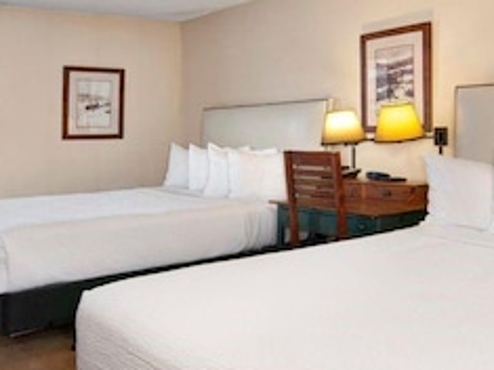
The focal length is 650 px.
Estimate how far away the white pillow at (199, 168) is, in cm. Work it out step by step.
Opposite edges: (197, 145), (197, 192)
Physical span ≈ 39.1 cm
Span in the image = 192 - 145 = 47 px
Distance from the camera = focal length · physical span / span in the image = 650 · 39.1 / 47 = 540.7 cm
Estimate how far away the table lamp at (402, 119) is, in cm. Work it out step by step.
Opposite edges: (374, 130), (424, 130)
Physical span ≈ 31.5 cm
Span in the image = 424 - 374 = 50 px
Distance from the camera = focal length · physical span / span in the image = 650 · 31.5 / 50 = 409.5 cm
